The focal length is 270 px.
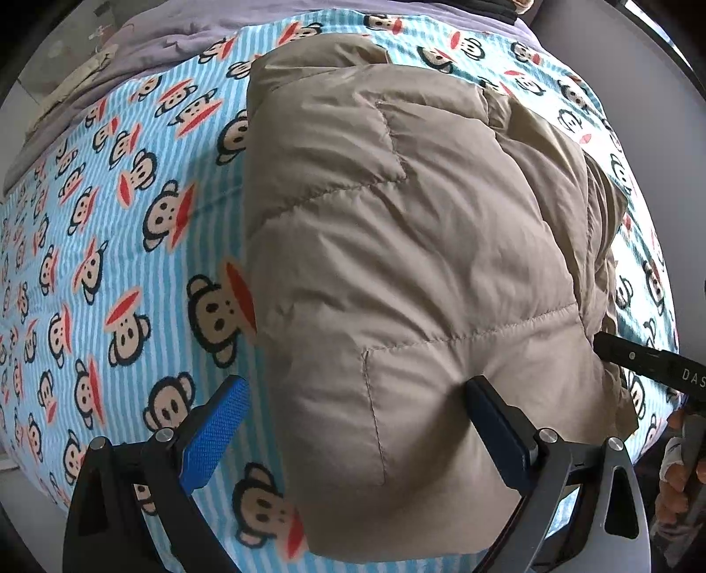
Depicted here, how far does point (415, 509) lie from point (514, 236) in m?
0.12

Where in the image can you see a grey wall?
[618, 57]

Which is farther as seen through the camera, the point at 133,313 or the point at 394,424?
the point at 133,313

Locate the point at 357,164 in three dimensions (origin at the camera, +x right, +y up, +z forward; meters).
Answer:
(0.001, 0.056, 0.102)

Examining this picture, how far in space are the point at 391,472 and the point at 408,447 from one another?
0.01m

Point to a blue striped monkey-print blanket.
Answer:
(110, 220)

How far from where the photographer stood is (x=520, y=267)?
10.5 cm

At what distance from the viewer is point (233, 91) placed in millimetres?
258

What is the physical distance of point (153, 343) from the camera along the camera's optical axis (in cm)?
19.7

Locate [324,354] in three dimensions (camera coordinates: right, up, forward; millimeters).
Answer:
(-11, -19, 92)

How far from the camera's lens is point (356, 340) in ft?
0.30

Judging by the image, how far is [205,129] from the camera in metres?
0.24

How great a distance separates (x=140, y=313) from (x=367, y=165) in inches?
9.73

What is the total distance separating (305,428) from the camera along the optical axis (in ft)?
0.30

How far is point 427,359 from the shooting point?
0.10 meters

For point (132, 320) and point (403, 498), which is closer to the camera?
point (403, 498)

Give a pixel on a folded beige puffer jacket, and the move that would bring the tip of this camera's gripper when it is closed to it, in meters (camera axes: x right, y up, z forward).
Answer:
(397, 246), offset (0.016, 0.054, -0.033)

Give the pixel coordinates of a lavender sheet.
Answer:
(146,39)

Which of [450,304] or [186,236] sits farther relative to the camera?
[186,236]

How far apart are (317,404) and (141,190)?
1.065ft

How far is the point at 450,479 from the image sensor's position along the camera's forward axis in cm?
8.6
